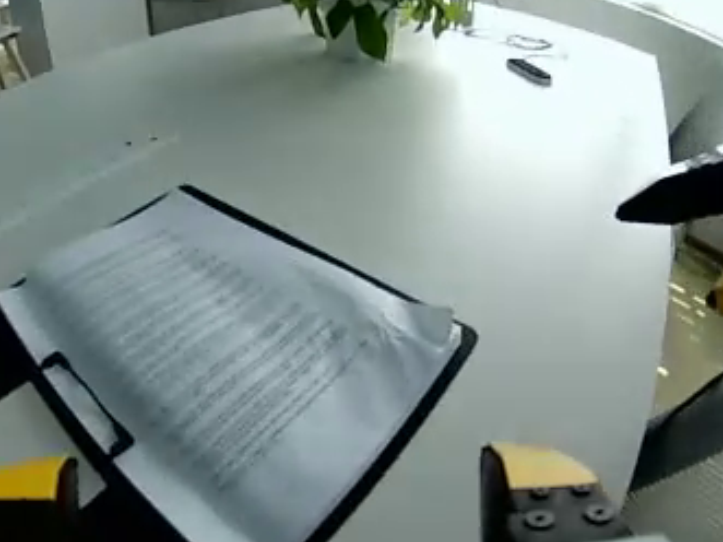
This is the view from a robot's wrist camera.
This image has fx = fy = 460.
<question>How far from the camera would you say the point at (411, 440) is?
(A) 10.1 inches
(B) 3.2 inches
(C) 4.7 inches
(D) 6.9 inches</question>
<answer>A</answer>
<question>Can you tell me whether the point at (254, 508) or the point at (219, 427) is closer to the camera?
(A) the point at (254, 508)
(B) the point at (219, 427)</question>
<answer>A</answer>
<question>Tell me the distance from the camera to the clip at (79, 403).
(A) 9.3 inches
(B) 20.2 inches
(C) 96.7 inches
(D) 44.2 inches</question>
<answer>A</answer>
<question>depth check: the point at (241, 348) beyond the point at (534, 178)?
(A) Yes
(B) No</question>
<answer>B</answer>
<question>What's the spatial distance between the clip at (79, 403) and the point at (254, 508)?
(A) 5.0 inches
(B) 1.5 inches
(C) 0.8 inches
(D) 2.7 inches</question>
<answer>A</answer>
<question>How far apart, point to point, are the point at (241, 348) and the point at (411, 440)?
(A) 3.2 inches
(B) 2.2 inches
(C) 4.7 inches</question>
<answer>C</answer>
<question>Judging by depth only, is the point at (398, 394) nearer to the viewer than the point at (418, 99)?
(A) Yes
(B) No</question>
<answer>A</answer>
